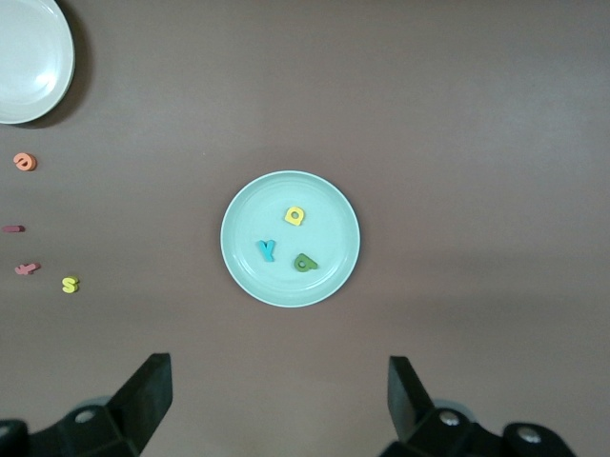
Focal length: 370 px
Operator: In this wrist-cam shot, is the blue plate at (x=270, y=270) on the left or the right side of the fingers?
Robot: left
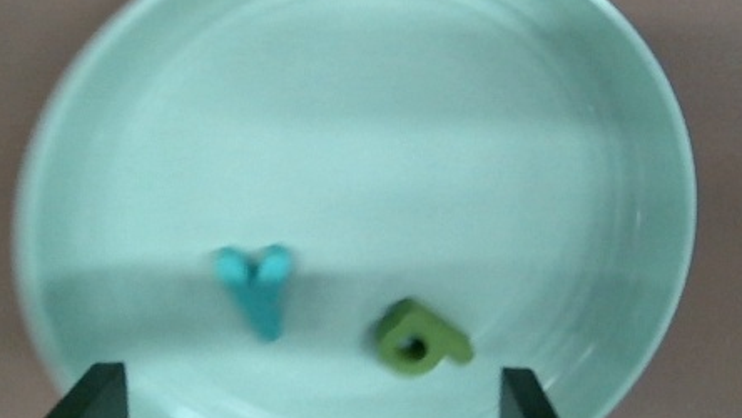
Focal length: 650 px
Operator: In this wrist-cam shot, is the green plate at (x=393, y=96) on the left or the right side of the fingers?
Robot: right
